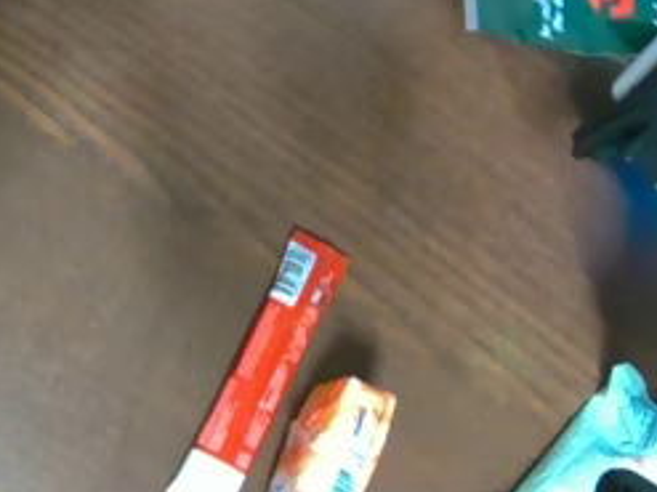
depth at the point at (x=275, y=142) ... 46.8 centimetres.
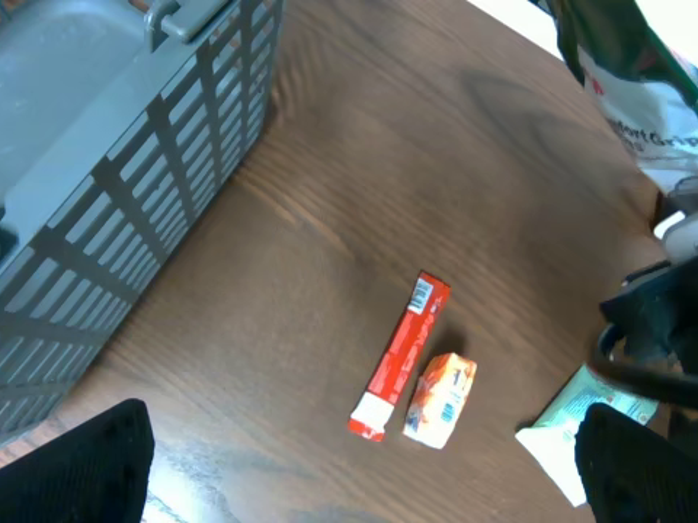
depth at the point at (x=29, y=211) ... 19.0 centimetres.
